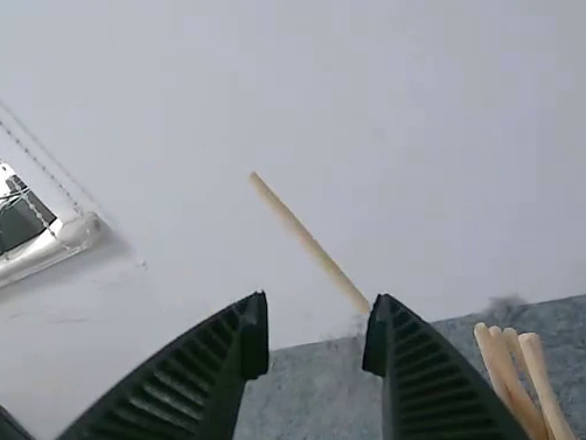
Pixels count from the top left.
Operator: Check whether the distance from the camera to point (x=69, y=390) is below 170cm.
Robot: Yep.
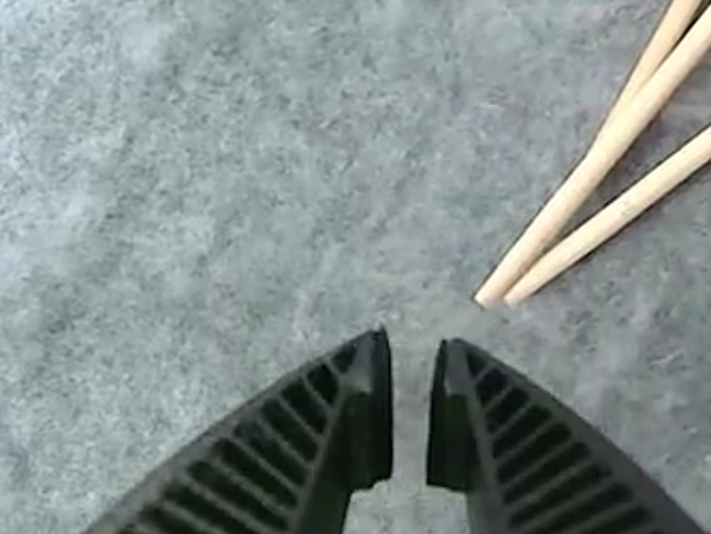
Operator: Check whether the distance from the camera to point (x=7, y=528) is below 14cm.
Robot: Nope.
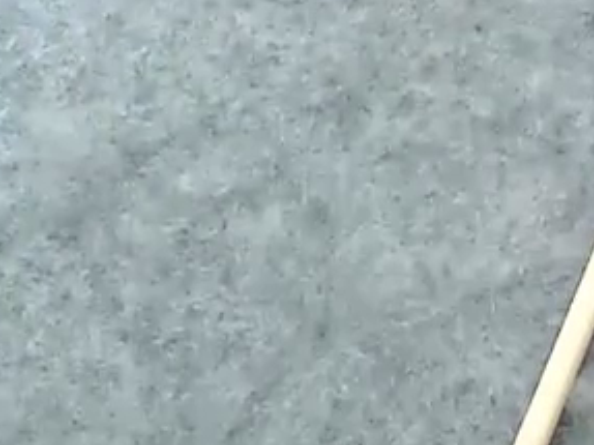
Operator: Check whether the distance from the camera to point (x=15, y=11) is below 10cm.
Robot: Nope.
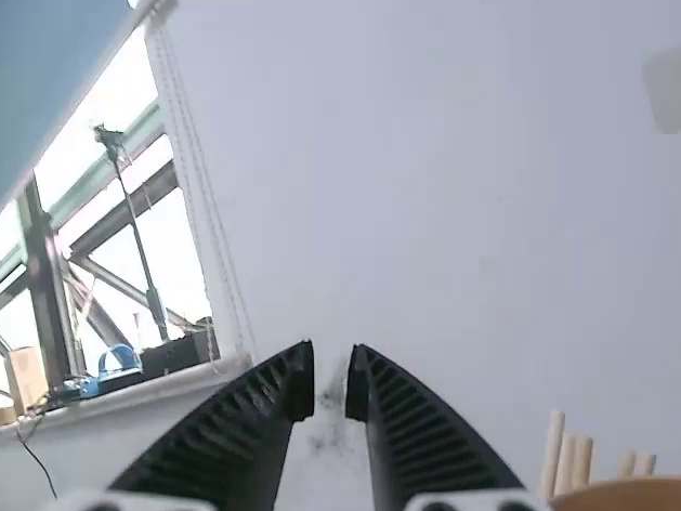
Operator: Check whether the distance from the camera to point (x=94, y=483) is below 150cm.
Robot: Yep.
